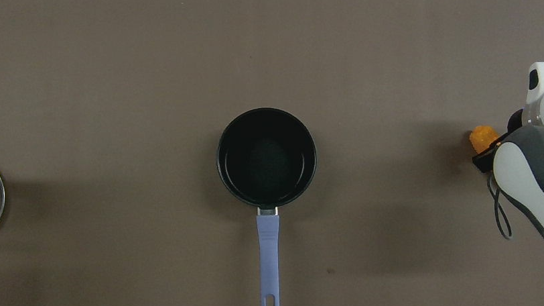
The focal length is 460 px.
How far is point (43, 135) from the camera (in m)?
0.868
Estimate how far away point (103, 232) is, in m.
0.855
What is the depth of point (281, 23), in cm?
91.7
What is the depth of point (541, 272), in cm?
85.4
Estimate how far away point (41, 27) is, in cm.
90.4
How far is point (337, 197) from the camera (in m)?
0.865
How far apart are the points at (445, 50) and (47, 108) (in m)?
0.784
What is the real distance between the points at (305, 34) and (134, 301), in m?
0.602
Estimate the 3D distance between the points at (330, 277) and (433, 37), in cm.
51.1
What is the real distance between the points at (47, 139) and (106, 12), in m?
0.275
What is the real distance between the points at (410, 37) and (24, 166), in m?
0.788
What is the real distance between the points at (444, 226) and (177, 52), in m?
0.608
